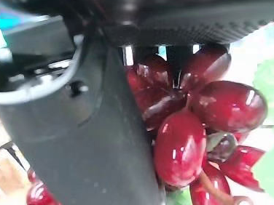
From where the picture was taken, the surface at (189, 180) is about 3 inches away.
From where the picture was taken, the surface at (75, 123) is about 2 inches away.
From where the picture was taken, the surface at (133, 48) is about 4 inches away.
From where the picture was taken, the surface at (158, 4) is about 2 inches away.
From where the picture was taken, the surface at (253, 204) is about 3 inches away.
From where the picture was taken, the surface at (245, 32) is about 3 inches away.
